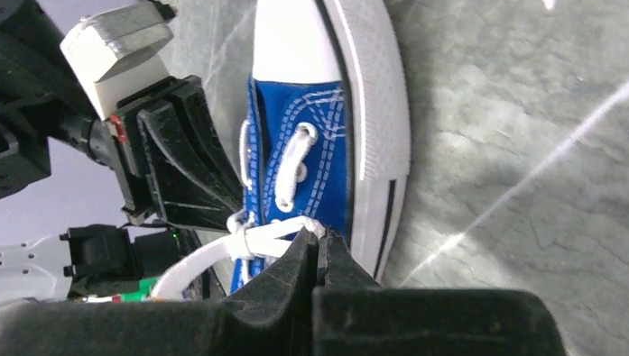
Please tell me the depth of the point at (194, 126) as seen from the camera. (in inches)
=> It's 11.0 in away.
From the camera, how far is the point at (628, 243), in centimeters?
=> 9.8 cm.
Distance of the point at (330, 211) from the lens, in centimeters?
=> Estimated at 16.3 cm.
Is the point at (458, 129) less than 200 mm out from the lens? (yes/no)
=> yes
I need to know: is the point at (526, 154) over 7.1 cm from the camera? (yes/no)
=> yes
